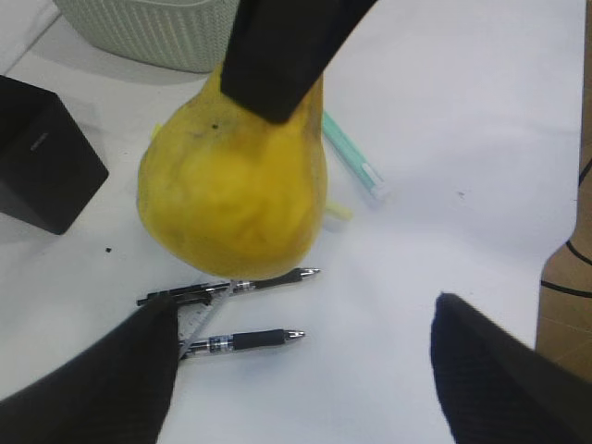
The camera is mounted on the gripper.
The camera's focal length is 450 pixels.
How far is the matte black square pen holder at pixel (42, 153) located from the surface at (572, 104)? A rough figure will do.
approximately 484mm
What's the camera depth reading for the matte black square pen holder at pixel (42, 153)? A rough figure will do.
approximately 344mm
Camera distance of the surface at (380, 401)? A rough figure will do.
approximately 320mm
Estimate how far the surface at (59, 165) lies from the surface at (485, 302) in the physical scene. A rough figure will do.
approximately 352mm
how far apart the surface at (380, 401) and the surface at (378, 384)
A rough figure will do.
approximately 12mm
